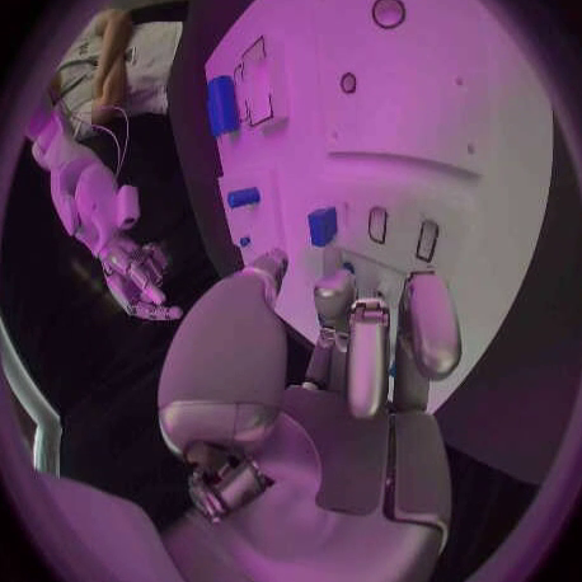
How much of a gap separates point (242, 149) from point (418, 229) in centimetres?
21.3

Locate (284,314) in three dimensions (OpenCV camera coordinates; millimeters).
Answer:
(-12, 32, 296)

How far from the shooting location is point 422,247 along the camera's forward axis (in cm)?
9.1

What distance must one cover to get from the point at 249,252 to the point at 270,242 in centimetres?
6.2

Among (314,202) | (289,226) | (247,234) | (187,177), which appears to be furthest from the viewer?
(187,177)

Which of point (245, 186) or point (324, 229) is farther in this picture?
point (245, 186)

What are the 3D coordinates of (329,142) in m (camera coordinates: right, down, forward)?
(0.028, -0.087, 0.108)

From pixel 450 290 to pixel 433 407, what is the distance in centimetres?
12.7

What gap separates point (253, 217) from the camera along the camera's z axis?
0.21 m

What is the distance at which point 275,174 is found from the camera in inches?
6.57

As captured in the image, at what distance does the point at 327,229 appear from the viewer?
4.93 inches

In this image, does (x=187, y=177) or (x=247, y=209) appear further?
(x=187, y=177)

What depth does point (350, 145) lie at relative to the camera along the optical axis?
3.86 inches

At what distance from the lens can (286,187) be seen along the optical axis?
16.6 cm

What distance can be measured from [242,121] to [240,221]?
0.370 ft

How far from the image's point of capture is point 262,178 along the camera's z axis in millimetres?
174

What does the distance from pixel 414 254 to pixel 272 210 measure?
145 mm

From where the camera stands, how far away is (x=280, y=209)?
0.605 feet

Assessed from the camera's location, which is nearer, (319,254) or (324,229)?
(324,229)

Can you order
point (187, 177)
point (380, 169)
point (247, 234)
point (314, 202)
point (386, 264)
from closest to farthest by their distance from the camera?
point (380, 169), point (386, 264), point (314, 202), point (247, 234), point (187, 177)

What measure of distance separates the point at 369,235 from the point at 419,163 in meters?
0.06

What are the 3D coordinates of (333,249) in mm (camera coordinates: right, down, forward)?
(39, -30, 154)

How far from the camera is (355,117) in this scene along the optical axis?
0.283ft
